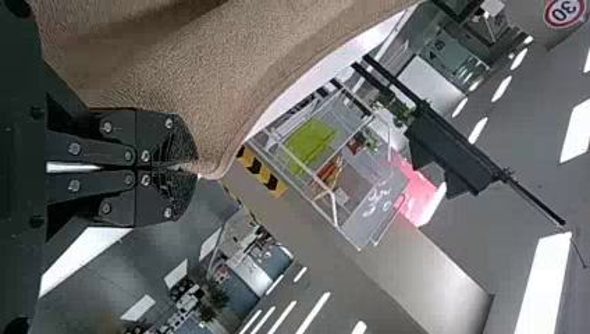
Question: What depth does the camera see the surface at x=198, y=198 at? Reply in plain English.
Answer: The surface at x=198, y=198 lies at roughly 374.5 cm from the camera.

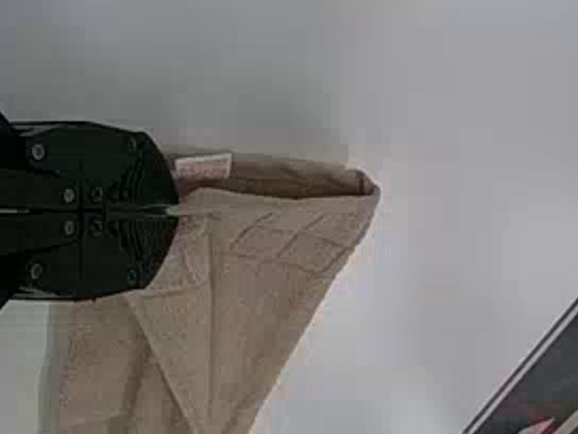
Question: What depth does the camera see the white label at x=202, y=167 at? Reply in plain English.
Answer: The white label at x=202, y=167 lies at roughly 23.2 cm from the camera.

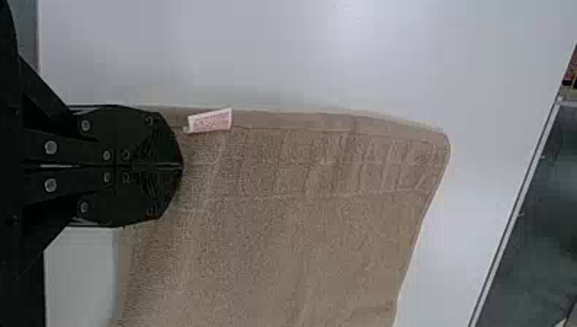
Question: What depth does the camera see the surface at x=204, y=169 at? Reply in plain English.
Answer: The surface at x=204, y=169 lies at roughly 20.5 cm from the camera.

